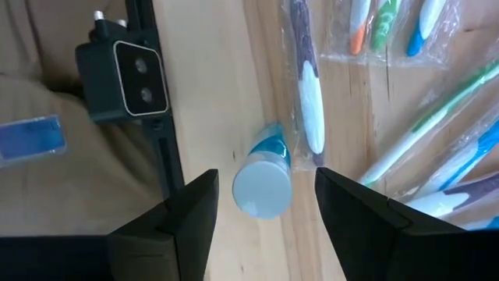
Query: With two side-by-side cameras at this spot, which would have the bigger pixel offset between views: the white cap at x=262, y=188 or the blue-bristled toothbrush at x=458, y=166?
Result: the white cap
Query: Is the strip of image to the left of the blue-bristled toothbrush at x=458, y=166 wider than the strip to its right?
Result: yes
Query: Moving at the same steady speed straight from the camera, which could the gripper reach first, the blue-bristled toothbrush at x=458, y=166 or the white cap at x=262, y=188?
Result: the white cap
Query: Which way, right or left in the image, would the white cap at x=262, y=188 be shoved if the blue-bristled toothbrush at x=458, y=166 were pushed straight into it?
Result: left
